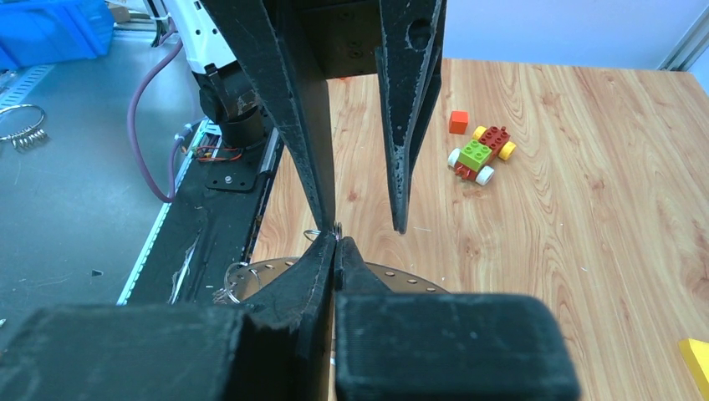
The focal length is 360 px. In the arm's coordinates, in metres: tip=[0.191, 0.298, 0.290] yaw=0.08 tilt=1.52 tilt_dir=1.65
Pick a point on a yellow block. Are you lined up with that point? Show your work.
Yellow block: at (692, 348)
Spot straight below the gripper: (338, 374)
Error right in the image ≈ 0.365 m
Error up in the image ≈ 0.021 m
Image right, in the arm's axes = (cos(yaw), sin(yaw)) = (cos(0.08), sin(0.08)) = (0.997, 0.080)
Image up, in the arm's axes = (-sin(yaw), cos(yaw)) = (-0.080, 0.997)
Move = error right · image right + error up · image up = 0.365 · (0.997, 0.080) + 0.021 · (-0.080, 0.997) = (0.362, 0.050) m
Target = tip + move = (0.191, 0.298) + (0.362, 0.050) = (0.553, 0.348) m
Distance to move = √(0.362² + 0.050²) = 0.365 m
Lined up (within 0.02 m)? 0.365 ≥ 0.02, so no
